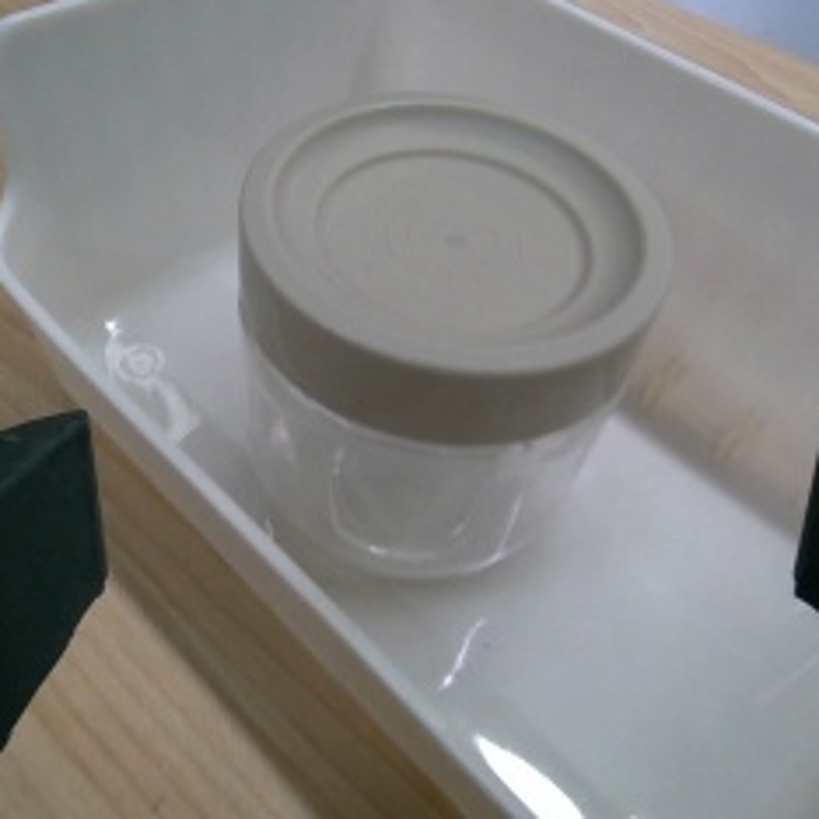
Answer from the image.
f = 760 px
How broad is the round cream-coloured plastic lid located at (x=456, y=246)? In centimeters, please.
Looks like 7.2 centimeters.
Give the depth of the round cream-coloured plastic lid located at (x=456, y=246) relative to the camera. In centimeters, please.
Roughly 14.0 centimeters.
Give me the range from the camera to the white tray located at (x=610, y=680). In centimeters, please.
The camera is 17.6 centimeters from the white tray located at (x=610, y=680).
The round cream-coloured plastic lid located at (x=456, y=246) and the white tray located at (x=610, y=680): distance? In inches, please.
About 4.2 inches, straight-line.
